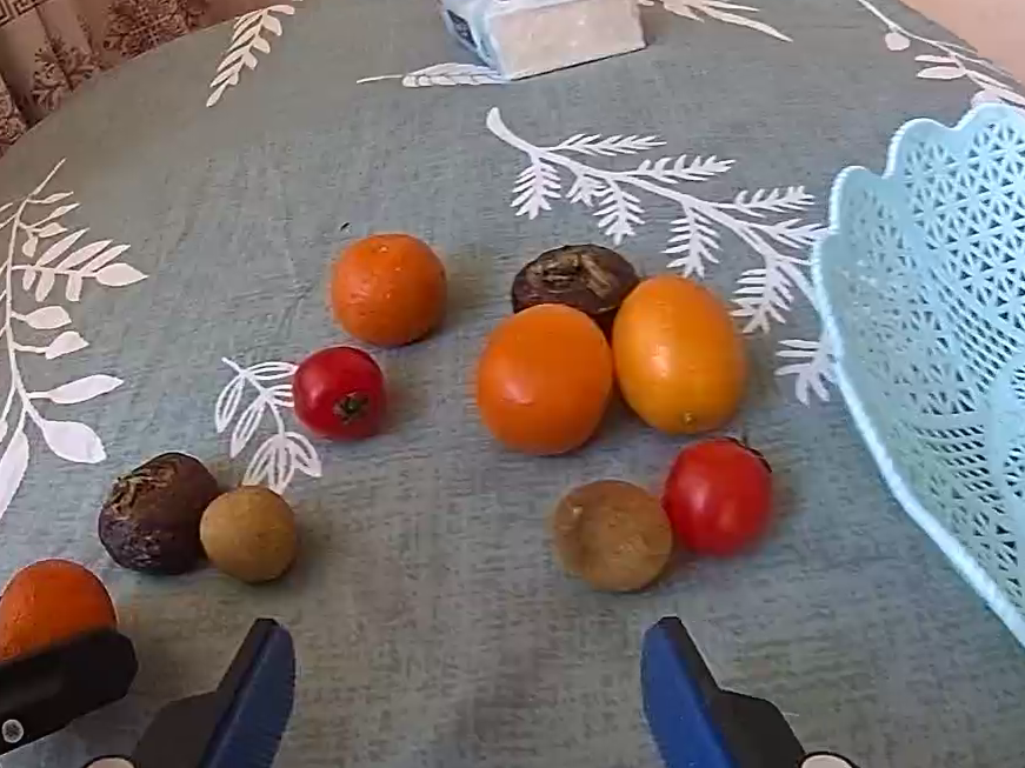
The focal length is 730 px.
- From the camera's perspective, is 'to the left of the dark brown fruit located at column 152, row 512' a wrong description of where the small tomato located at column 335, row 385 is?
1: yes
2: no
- 1
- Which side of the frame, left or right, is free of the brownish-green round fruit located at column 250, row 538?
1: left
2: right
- 2
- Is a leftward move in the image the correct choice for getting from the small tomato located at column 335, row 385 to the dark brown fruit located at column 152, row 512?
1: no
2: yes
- 2
